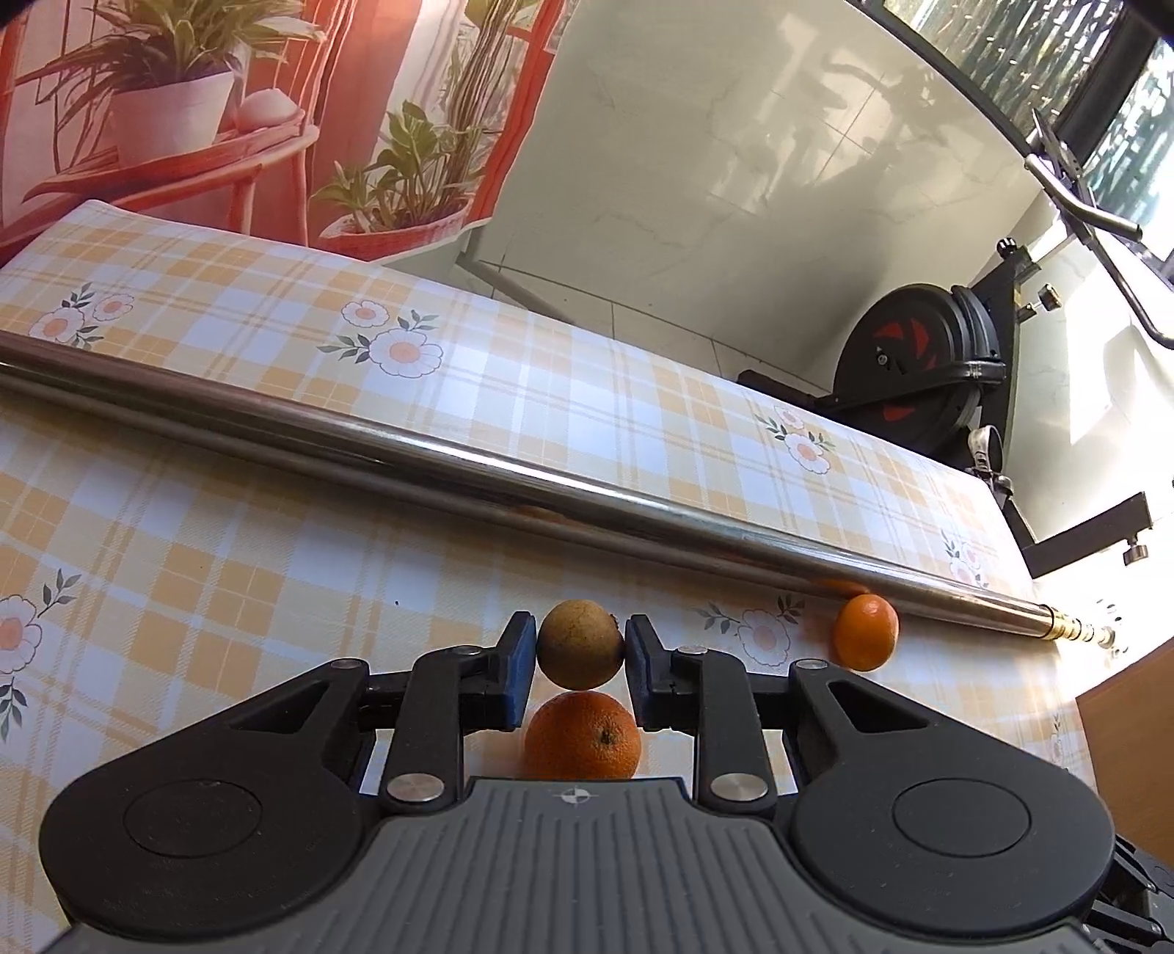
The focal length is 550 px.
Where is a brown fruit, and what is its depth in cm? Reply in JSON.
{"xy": [580, 644], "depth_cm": 13.0}
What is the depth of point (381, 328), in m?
0.276
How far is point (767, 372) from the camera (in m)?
1.450
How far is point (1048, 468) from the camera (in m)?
0.886
